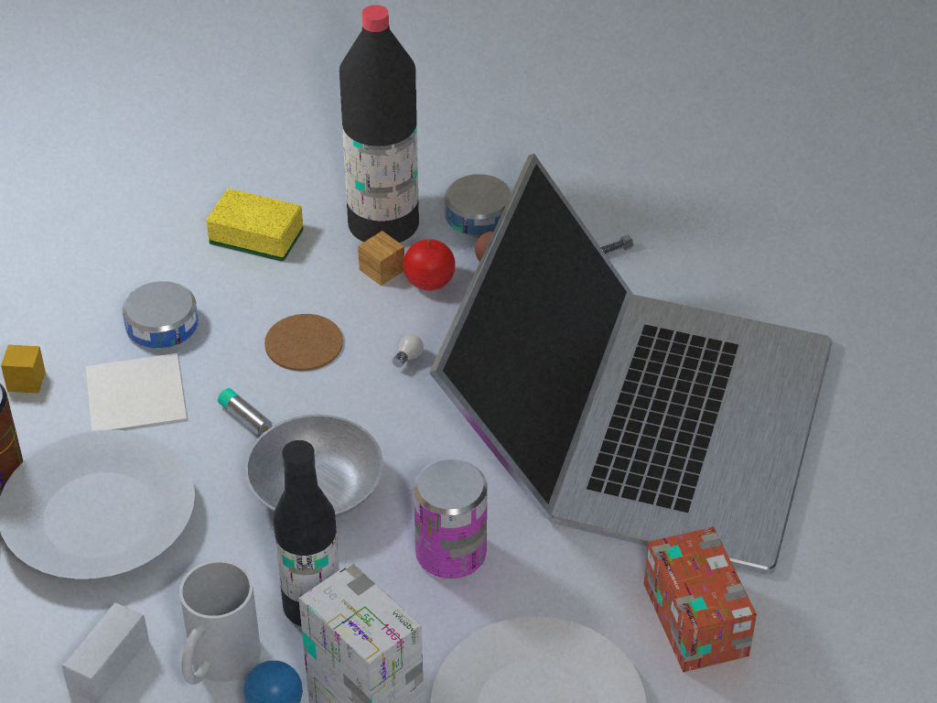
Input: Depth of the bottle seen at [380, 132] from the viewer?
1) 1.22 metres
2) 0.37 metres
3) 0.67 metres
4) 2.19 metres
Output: 4
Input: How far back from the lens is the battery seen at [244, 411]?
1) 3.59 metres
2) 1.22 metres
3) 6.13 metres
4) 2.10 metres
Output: 4
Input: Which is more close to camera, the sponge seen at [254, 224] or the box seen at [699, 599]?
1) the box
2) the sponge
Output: 1
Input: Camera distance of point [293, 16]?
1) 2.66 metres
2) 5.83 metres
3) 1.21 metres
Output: 1
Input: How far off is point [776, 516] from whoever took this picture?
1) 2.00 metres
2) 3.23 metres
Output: 1
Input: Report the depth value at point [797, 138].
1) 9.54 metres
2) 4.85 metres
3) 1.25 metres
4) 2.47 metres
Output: 4
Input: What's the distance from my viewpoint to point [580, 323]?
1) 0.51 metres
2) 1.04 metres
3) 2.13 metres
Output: 3
